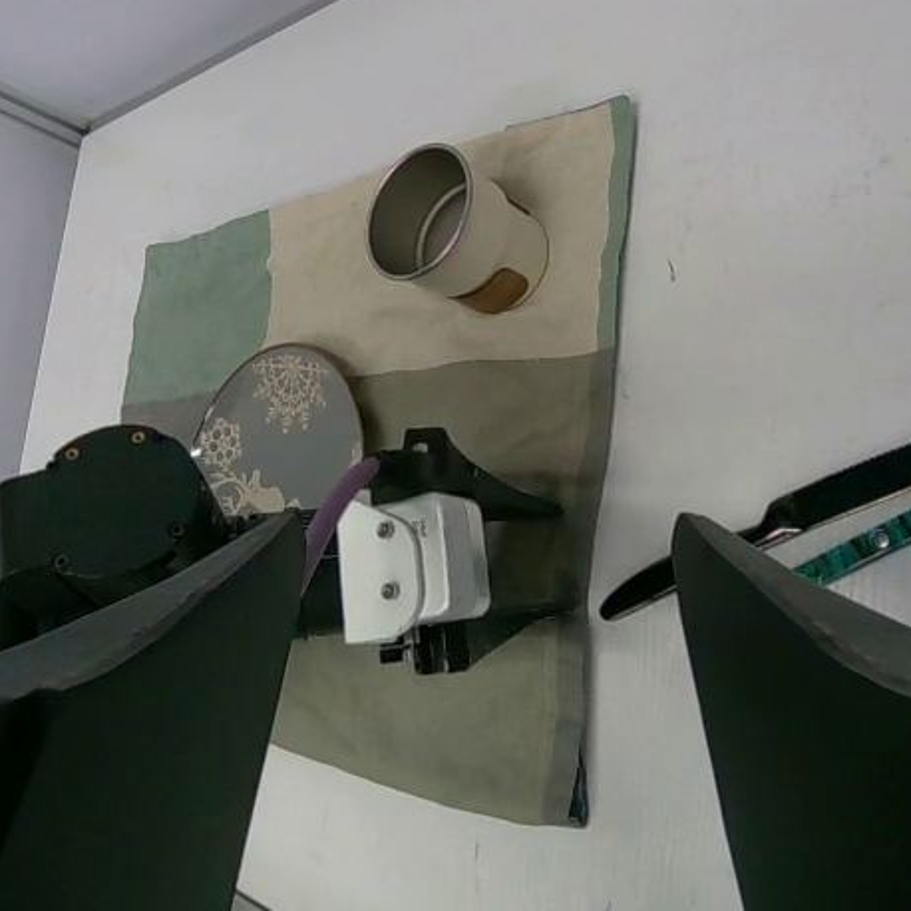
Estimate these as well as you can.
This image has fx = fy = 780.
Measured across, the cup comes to 6.5 centimeters.
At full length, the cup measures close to 10.6 centimeters.
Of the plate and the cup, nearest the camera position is the cup.
